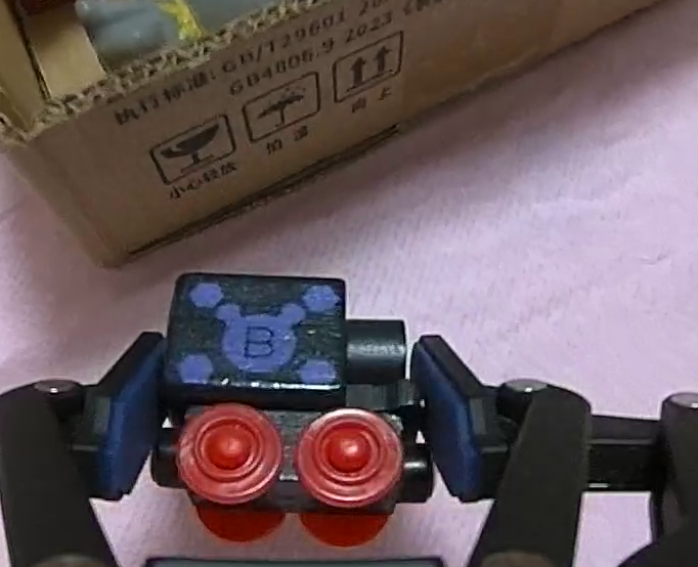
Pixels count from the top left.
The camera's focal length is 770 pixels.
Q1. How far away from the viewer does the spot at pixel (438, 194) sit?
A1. 8.7 inches.

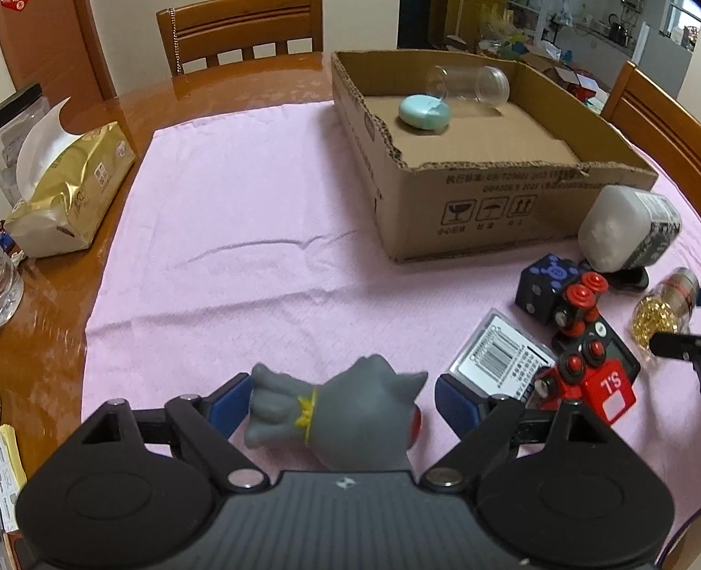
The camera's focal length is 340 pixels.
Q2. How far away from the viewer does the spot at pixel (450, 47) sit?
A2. 112.7 inches.

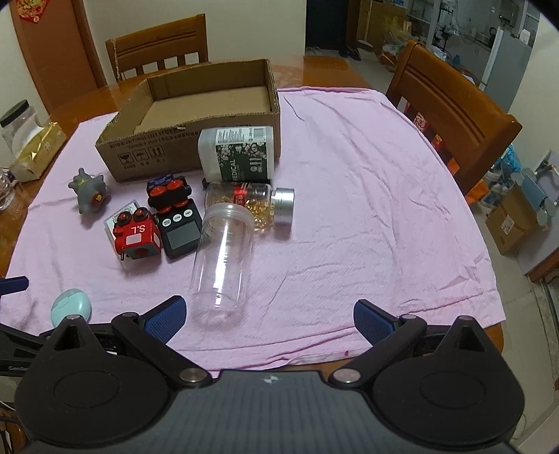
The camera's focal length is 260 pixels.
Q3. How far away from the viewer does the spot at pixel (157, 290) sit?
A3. 9.8 inches.

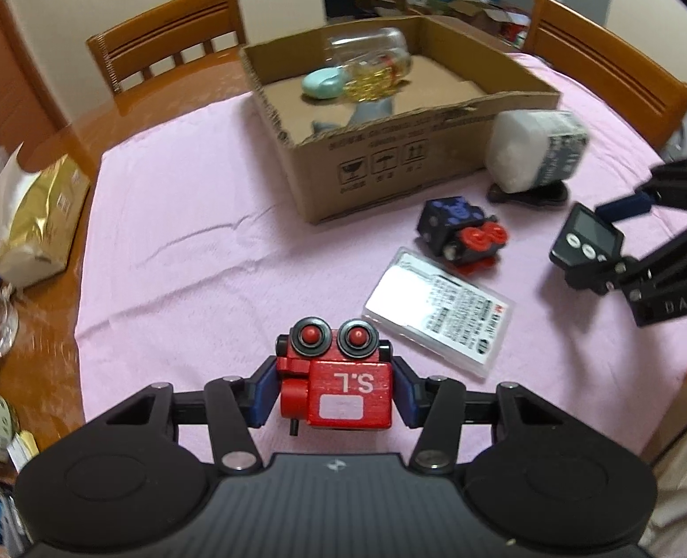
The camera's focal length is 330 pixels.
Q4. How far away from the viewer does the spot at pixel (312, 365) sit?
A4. 5.3 inches.

